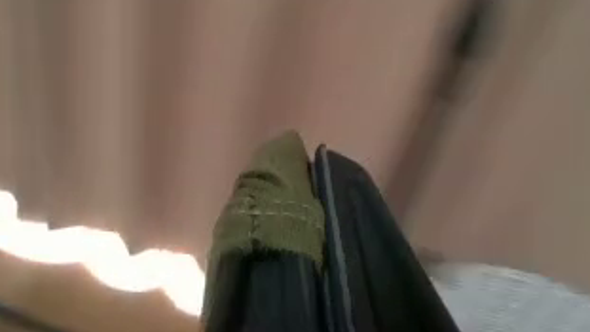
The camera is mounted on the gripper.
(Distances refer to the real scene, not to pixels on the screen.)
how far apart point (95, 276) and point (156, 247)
12.0 cm

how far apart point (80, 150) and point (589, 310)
78.8 cm

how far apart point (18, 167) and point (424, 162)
68.6 cm

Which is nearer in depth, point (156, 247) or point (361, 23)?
point (361, 23)

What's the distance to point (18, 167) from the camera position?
105.4 cm

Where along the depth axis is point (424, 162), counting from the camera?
93.9 cm

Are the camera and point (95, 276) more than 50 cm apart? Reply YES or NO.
YES

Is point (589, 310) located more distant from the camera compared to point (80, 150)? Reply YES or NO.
NO

